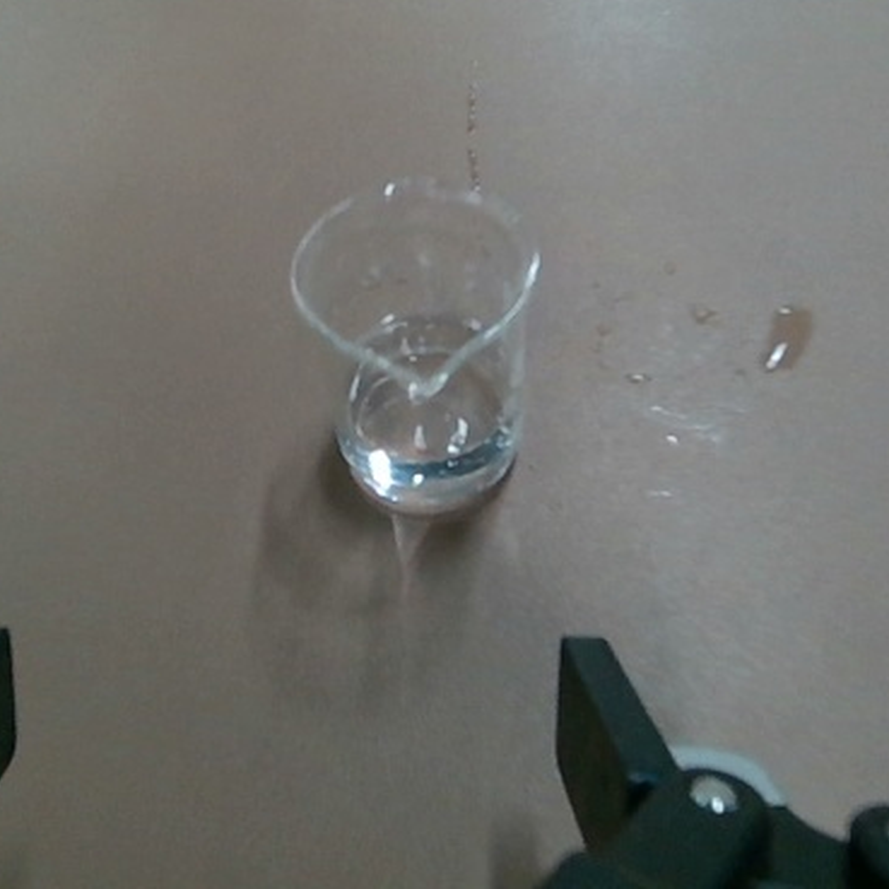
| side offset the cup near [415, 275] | Right 2.8 centimetres |
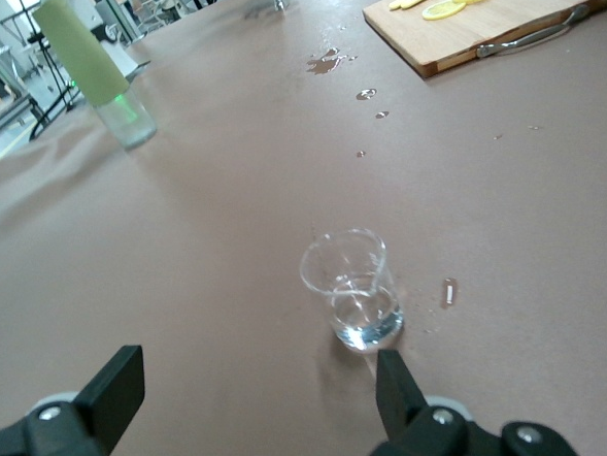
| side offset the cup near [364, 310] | Right 5.4 centimetres |
